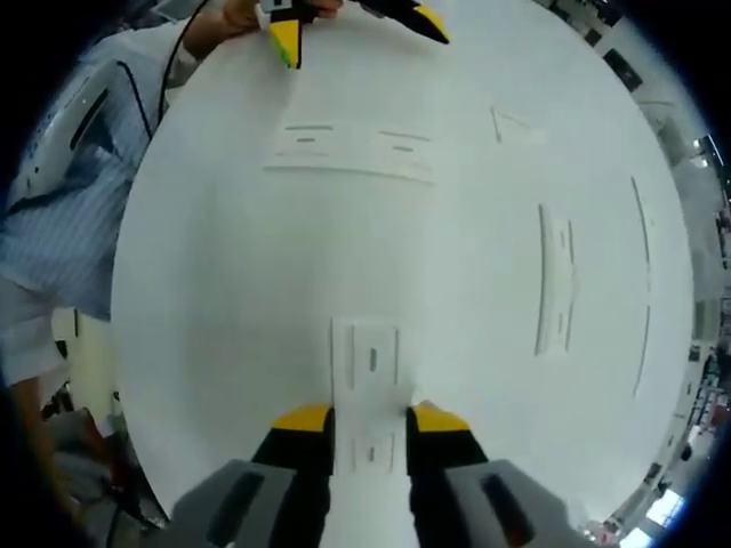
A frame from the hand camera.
From the lens, point (436, 113) is about 13.0 cm away.
The photo places point (319, 102) at a depth of 12.7 cm.
The depth of point (385, 271) is 12.5 cm.
